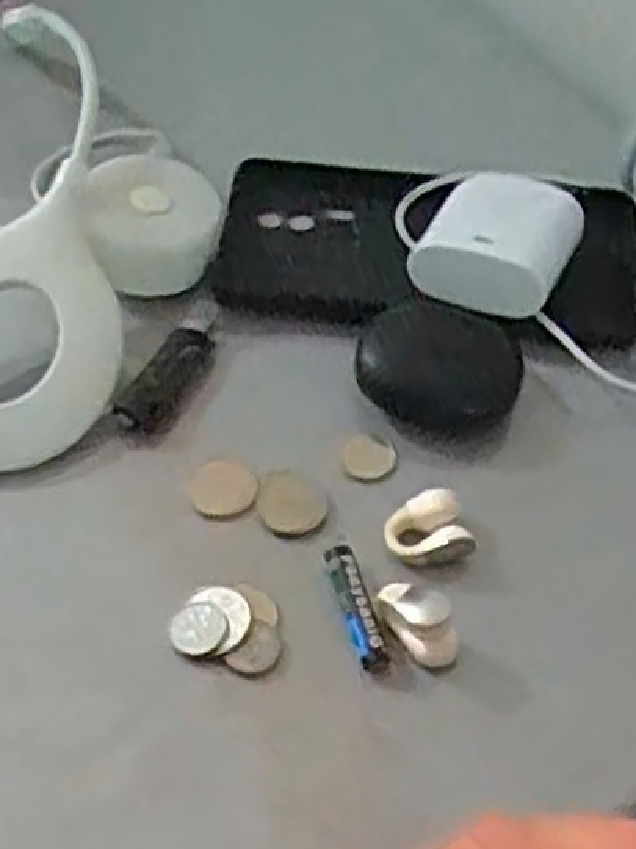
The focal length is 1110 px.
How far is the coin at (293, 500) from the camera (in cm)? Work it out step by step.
Opposite edges: (256, 504), (329, 504)
True size ~ 2.6 cm
Apparent size = 329 - 256 = 73 px
Depth = focal length * true size / apparent size = 1110 * 2.6 / 73 = 39.5 cm
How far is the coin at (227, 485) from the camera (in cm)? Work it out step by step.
Opposite edges: (188, 489), (258, 489)
True size ~ 2.5 cm
Apparent size = 258 - 188 = 70 px
Depth = focal length * true size / apparent size = 1110 * 2.5 / 70 = 39.6 cm
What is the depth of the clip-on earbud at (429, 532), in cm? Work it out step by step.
Opposite edges: (384, 542), (460, 509)
True size ~ 2.8 cm
Apparent size = sqrt((460 - 384)**2 + (542 - 509)**2) = 83 px
Depth = focal length * true size / apparent size = 1110 * 2.8 / 83 = 37.4 cm
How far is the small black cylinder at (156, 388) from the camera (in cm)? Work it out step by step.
Opposite edges: (207, 331), (125, 431)
True size ~ 4.9 cm
Apparent size = sqrt((207 - 125)**2 + (431 - 331)**2) = 129 px
Depth = focal length * true size / apparent size = 1110 * 4.9 / 129 = 42.2 cm
